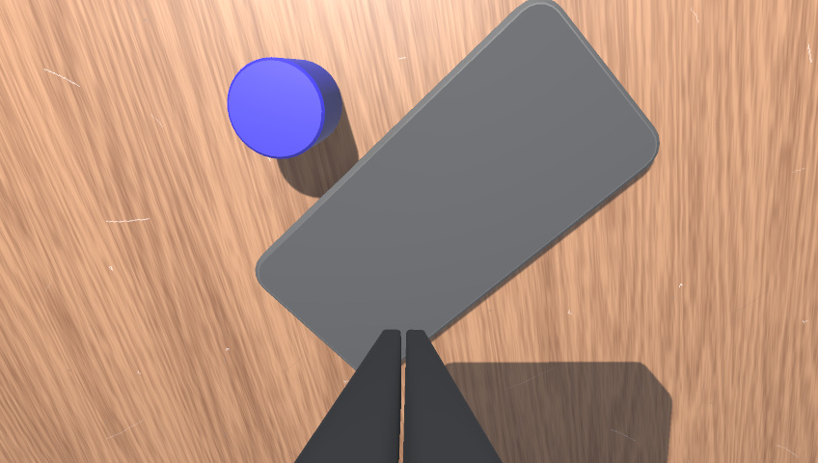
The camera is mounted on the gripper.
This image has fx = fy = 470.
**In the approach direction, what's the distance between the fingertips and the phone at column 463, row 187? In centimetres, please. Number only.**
8.1

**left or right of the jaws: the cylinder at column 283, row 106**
left

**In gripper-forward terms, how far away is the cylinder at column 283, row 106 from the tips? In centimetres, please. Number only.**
6.2

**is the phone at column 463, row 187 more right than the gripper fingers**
yes

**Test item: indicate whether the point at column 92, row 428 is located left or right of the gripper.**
left

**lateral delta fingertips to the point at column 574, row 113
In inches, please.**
right: 2.1

